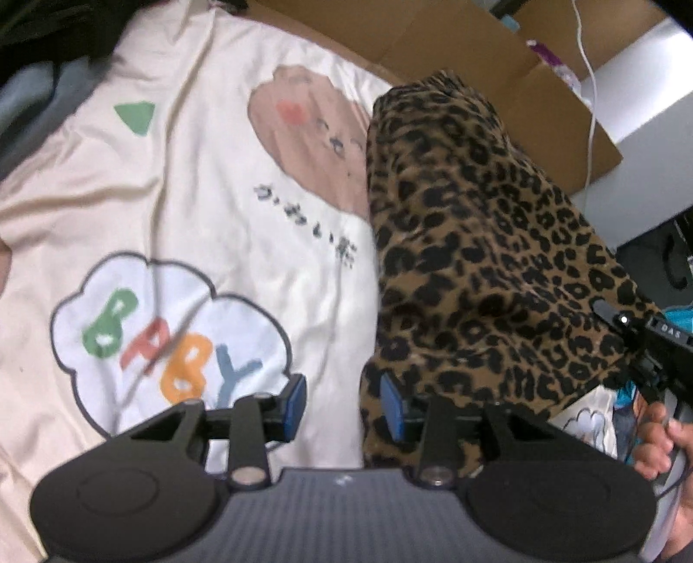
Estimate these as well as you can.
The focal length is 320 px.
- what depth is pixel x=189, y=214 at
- Close to 8.0 inches.
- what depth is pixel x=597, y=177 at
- Close to 16.7 inches.
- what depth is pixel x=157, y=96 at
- Close to 8.4 inches.
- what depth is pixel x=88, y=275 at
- Close to 6.2 inches.
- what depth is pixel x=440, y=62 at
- Close to 16.4 inches.
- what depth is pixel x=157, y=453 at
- Close to 2.4 inches.
